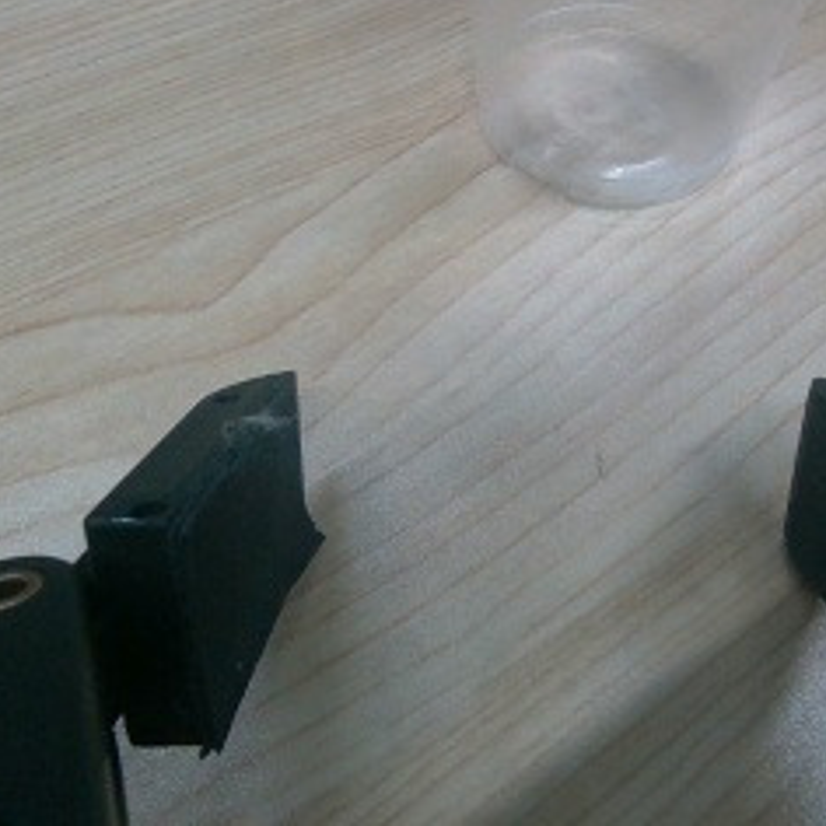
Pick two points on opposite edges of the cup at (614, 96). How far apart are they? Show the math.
Actual size ≈ 4.7 cm
Endpoints: (481, 96), (757, 96)
Apparent size = 757 - 481 = 276 px
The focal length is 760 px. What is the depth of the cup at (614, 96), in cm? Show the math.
Depth = focal length * actual size / apparent size = 760 * 4.7 / 276 = 12.9 cm
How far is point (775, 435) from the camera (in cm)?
11.2
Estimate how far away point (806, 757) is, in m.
0.091
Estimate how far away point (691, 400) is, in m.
0.114
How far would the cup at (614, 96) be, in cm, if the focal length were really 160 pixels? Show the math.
Depth = focal length * actual size / apparent size = 160 * 4.7 / 276 = 2.7 cm
